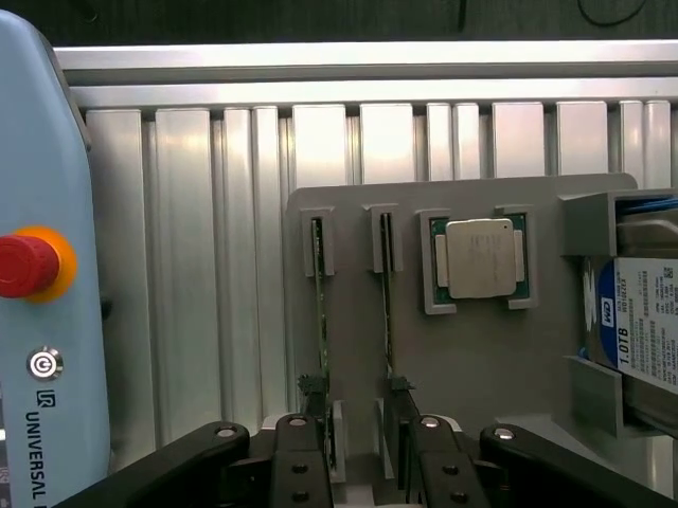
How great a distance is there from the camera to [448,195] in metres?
0.242

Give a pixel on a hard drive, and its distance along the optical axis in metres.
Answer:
[642,328], 0.197 metres

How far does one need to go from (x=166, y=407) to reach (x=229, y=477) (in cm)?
17.1

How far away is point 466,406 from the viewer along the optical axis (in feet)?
0.800

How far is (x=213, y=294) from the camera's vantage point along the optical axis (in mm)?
246

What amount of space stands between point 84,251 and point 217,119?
10.6cm

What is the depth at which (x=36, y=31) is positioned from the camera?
20.5 cm

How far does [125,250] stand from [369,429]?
17.6 cm

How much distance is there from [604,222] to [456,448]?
0.169 meters

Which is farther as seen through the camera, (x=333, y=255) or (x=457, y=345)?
(x=457, y=345)

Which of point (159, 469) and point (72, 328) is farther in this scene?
point (72, 328)

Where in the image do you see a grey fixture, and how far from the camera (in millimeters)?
(465, 370), 243 millimeters

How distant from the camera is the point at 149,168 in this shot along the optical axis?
24.5 cm

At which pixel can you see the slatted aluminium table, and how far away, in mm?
(212, 266), 245 mm

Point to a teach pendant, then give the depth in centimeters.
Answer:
(41, 295), 20.2 centimeters

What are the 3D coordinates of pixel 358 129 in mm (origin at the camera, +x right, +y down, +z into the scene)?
(12, -78, 250)

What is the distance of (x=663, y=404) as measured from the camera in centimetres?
18.7

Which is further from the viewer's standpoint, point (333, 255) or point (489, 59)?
point (489, 59)

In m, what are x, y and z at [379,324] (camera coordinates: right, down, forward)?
(0.024, 0.038, 0.240)

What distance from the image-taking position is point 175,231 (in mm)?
244

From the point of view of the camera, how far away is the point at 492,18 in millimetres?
1108

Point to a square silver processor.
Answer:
(481, 257)
